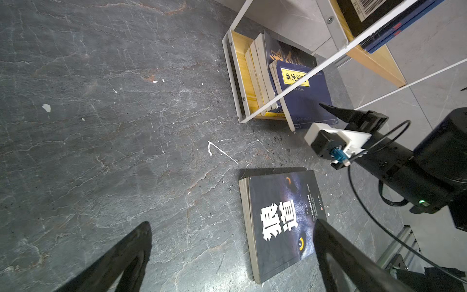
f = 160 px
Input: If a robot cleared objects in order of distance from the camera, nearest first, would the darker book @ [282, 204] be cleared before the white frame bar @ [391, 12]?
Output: no
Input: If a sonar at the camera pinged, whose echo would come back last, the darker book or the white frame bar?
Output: the darker book
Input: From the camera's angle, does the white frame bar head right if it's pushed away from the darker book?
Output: yes
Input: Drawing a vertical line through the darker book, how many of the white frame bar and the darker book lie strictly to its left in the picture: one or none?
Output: none
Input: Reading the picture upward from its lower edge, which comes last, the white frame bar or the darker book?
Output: the white frame bar
